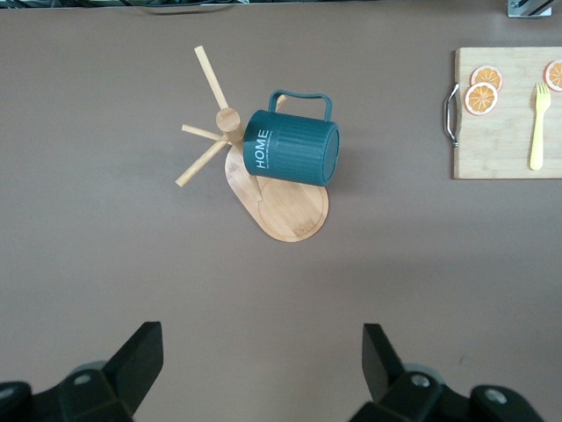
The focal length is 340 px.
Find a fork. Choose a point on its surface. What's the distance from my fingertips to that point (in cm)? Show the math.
Where the fingertips would meet: at (262, 343), depth ≈ 16.4 cm
Fork: at (543, 94), depth ≈ 61.6 cm
Forward = object depth - fingertip depth = 61.6 - 16.4 = 45.2 cm
Right of the fingertips ≈ 48.4 cm
Down from the fingertips ≈ -28.2 cm
Straight-line distance = sqrt(forward^2 + right^2 + down^2) = sqrt(45.2^2 + 48.4^2 + (-28.2)^2) = 72.0 cm
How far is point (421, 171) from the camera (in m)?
0.640
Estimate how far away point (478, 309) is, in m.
0.654
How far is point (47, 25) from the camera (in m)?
0.610
